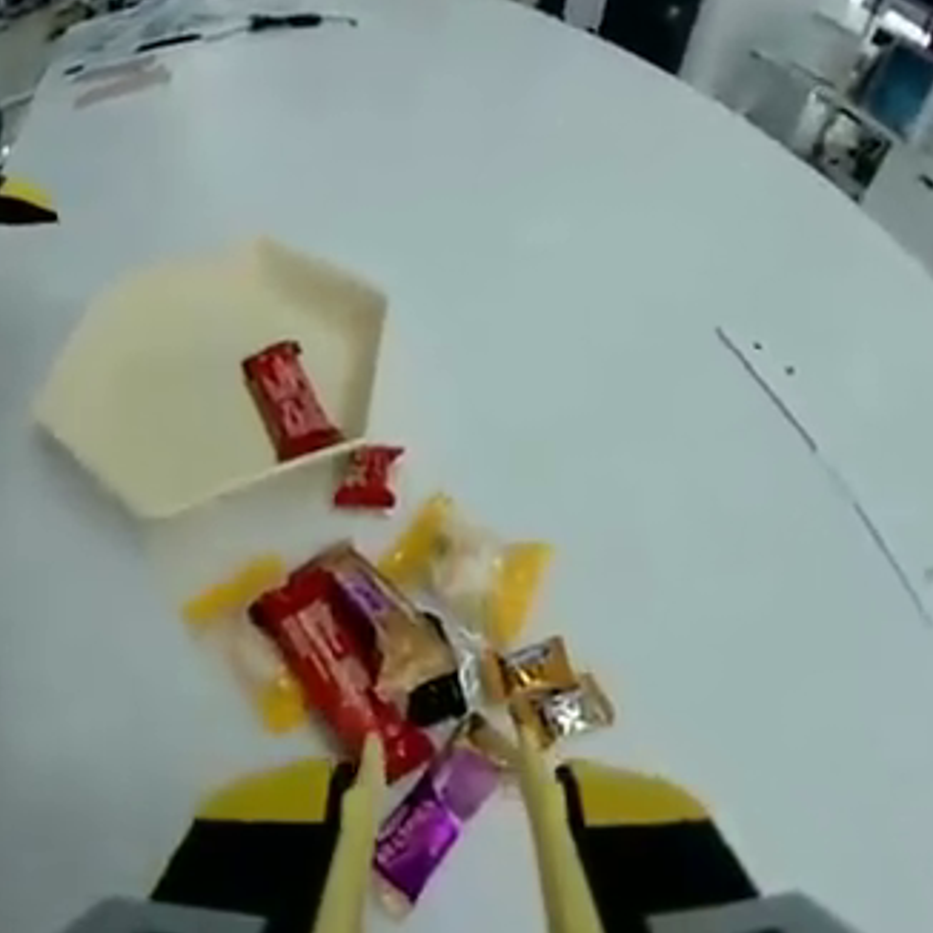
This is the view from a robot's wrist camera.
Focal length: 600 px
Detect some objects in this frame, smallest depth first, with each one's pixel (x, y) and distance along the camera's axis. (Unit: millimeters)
- purple candy bar: [416, 837], 213 mm
- red candy bar: [304, 616], 242 mm
- yellow snack packet: [218, 616], 254 mm
- yellow snack packet: [482, 579], 277 mm
- red candy bar: [364, 482], 302 mm
- red candy bar: [287, 402], 317 mm
- cream hexagonal tray: [147, 390], 325 mm

